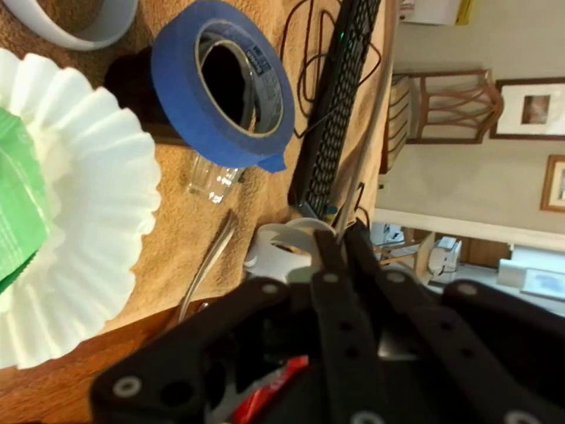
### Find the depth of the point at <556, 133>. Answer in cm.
Somewhere near 242.4 centimetres.

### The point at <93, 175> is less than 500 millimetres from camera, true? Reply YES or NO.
YES

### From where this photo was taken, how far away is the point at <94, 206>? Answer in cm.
It's about 27.5 centimetres away.

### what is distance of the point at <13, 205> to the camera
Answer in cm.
The depth is 21.1 centimetres.

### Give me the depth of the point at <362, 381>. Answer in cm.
Its depth is about 7.8 centimetres.

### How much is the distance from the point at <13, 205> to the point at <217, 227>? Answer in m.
They're about 0.249 metres apart.

